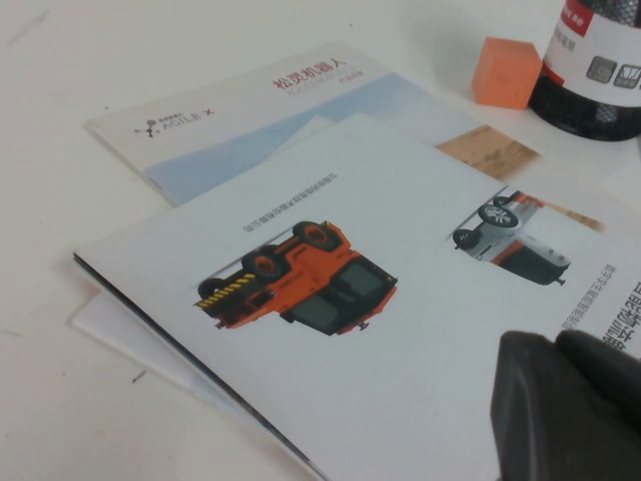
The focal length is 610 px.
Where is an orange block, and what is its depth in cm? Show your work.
Location: (506, 72)
Opposite edges: (498, 107), (515, 40)
Size in the image = sqrt((515 - 498)**2 + (107 - 40)**2) = 69 px
True size ~ 4.9 cm
Distance = focal length * true size / size in the image = 610 * 4.9 / 69 = 43.3 cm
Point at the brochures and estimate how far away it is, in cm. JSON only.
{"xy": [332, 332], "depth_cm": 27.3}
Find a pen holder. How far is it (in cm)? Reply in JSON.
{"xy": [592, 70], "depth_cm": 39.4}
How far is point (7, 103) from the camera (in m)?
0.397
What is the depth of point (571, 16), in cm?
39.4
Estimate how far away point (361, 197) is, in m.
0.345
